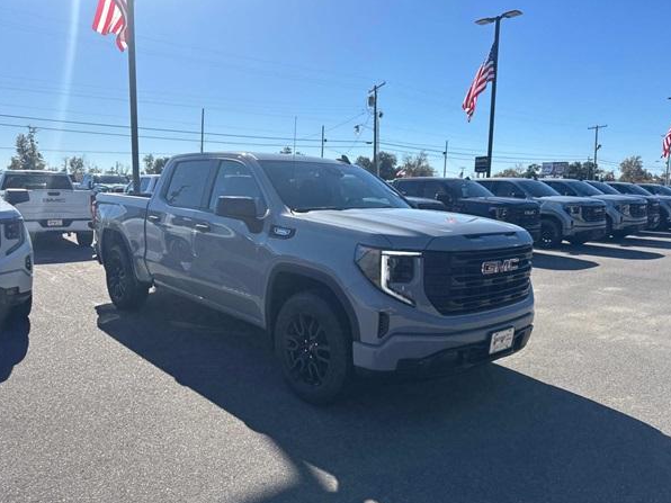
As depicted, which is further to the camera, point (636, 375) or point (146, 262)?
point (146, 262)

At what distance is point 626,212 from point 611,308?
939 centimetres

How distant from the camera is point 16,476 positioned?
2.95 metres

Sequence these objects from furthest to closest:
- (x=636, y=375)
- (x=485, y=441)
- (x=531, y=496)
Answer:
(x=636, y=375), (x=485, y=441), (x=531, y=496)

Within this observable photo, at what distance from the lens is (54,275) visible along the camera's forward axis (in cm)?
896

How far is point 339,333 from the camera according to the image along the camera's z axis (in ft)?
11.9

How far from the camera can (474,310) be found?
372cm

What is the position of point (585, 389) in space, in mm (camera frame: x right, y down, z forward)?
(2105, 1165, 4390)

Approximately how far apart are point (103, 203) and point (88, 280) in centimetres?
220

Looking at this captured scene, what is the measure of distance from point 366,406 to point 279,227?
155 centimetres

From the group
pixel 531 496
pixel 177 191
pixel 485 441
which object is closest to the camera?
pixel 531 496

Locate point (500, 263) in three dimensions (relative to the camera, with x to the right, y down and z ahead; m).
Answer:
(1.22, 0.09, 3.86)

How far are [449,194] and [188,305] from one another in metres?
7.88

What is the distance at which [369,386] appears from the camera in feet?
13.9

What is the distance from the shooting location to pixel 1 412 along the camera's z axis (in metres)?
3.72

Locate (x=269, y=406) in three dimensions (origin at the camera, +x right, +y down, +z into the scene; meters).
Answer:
(-0.50, 1.17, 3.94)

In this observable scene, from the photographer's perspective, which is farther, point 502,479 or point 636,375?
point 636,375

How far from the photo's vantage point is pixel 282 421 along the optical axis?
3710mm

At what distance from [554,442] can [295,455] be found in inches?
68.2

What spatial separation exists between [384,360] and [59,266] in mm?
8551

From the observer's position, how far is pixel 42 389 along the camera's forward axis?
13.5 ft

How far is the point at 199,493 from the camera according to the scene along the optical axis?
9.28ft

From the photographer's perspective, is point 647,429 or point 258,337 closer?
point 647,429
